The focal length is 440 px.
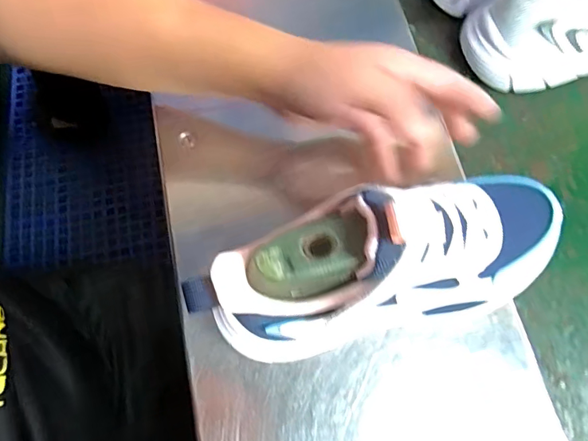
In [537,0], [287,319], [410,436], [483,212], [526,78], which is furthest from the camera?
[526,78]

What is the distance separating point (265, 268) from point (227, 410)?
14.2cm

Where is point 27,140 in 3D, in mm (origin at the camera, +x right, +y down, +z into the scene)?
(-741, -222, 1235)

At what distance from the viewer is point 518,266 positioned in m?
0.29

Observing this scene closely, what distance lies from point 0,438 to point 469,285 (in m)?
0.29

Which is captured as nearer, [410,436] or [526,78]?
[410,436]

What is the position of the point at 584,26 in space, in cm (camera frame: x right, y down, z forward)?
(23.5, -15.7, 35.9)

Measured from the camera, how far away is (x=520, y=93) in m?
0.41

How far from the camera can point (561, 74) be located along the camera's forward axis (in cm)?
40.5

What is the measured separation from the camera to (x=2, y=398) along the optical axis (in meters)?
0.25

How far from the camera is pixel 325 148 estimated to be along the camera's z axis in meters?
0.40

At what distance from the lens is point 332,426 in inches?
11.75

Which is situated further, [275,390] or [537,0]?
[537,0]

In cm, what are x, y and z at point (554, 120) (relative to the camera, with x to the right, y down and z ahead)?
(23.9, -9.2, 40.7)

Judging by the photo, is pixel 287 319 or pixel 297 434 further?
pixel 297 434

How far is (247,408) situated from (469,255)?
7.04 inches

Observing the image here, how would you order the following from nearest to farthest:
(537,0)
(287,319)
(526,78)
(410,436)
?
1. (287,319)
2. (410,436)
3. (537,0)
4. (526,78)

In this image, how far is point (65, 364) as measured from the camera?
34.5 cm

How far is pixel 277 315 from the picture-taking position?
0.24 meters

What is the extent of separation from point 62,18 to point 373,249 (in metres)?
0.22

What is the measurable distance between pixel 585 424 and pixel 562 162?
21.2 cm

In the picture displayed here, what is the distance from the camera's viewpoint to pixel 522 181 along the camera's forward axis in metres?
0.30

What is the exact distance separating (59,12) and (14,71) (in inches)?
45.03
